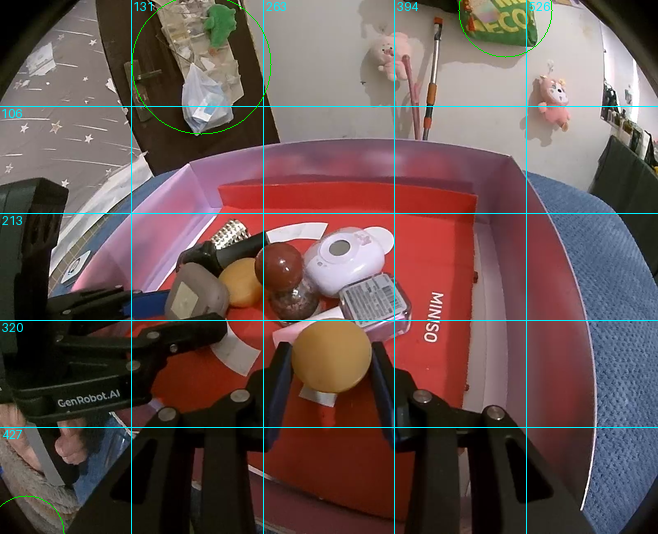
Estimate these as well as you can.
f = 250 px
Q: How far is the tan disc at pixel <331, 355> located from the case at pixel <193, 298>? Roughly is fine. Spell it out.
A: ninety-seven millimetres
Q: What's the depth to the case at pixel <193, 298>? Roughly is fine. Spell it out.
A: one hundred forty-five millimetres
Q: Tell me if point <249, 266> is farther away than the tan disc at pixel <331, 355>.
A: yes
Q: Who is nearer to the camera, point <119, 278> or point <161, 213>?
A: point <119, 278>
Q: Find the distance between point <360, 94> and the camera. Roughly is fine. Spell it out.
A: nine hundred sixty millimetres
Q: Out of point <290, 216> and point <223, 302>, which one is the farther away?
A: point <290, 216>
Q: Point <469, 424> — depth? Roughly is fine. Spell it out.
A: sixty-four millimetres
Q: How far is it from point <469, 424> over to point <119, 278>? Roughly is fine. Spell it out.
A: two hundred seventy-five millimetres
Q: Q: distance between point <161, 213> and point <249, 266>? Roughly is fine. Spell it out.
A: one hundred forty-two millimetres
